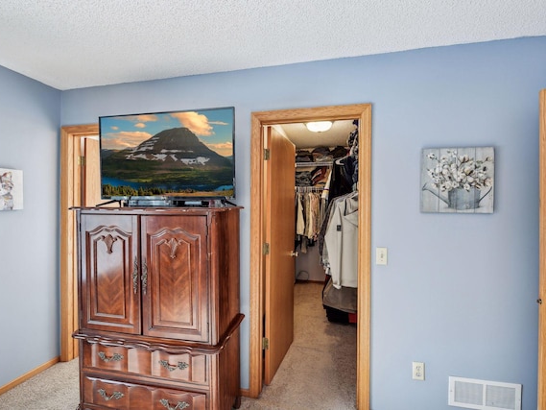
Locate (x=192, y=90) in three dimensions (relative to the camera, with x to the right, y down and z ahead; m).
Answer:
(-0.62, -0.88, 2.32)

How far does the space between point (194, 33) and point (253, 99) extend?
1.94 ft

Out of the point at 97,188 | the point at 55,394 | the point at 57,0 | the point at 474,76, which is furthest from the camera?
the point at 97,188

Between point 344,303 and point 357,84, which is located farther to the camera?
point 344,303

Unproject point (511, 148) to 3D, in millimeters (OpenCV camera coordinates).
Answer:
(1441, -341, 1780)

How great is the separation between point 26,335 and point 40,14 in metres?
2.31

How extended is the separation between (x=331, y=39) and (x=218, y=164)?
1044 millimetres

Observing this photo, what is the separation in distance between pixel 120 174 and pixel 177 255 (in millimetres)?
789

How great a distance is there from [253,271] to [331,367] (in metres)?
1.21

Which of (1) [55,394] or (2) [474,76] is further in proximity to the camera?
(1) [55,394]

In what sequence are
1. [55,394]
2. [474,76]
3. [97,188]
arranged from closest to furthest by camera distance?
[474,76] → [55,394] → [97,188]

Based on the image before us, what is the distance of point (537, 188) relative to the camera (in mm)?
1737

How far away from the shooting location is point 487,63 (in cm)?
181

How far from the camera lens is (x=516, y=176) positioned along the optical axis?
1.77 meters

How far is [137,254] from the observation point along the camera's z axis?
1861mm

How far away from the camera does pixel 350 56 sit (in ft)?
6.60

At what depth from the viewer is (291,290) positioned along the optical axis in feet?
9.85

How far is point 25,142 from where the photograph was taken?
2390 millimetres

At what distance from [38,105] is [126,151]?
1.09m

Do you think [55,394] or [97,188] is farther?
[97,188]

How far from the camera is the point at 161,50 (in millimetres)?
1958

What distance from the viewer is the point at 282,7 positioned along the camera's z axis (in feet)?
4.98

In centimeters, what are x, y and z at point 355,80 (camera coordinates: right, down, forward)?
(56, -85, 202)
